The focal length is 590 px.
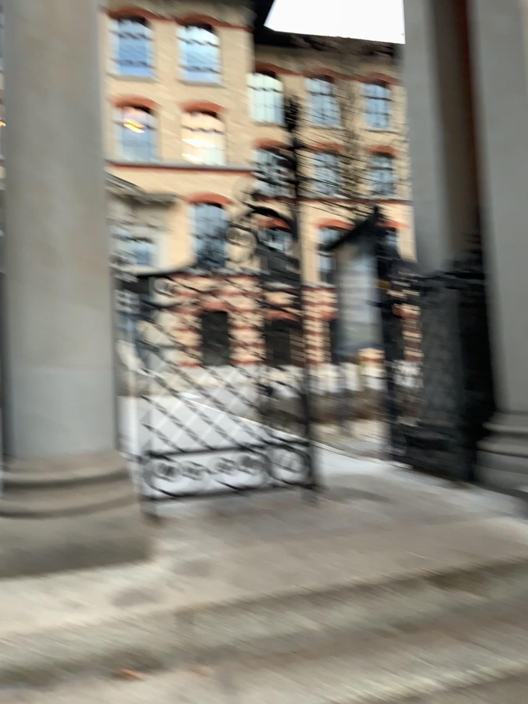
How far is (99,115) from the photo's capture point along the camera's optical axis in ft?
7.12

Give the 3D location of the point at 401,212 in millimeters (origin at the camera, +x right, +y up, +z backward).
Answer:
(853, 815, -3607)

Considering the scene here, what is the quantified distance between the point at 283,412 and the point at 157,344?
2.21ft

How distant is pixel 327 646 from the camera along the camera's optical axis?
1547 millimetres

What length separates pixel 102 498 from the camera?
2020mm

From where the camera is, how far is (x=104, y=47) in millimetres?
2279

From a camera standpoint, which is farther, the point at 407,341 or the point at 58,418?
the point at 407,341

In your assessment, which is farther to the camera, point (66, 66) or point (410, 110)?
point (410, 110)

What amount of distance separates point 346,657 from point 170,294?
67.4 inches

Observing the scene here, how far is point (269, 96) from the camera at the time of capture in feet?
9.37

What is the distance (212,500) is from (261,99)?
1910 mm

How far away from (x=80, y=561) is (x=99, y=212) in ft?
3.94

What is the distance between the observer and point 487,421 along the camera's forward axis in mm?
2912

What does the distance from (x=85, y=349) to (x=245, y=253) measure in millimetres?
1010

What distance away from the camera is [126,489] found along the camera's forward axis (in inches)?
81.3

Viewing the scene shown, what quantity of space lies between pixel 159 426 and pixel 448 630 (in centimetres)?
147

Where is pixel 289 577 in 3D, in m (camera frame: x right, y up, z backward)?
(0.08, -0.68, -1.72)

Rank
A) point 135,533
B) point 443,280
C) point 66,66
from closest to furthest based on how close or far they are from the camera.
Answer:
point 135,533, point 66,66, point 443,280

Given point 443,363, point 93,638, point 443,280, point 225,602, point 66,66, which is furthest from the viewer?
point 443,363

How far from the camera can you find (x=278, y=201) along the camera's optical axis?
2.85 meters

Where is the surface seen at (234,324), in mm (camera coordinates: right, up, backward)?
(-137, 93, -2762)

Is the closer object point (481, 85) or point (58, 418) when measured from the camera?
point (58, 418)

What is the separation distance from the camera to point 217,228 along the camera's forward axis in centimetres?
278
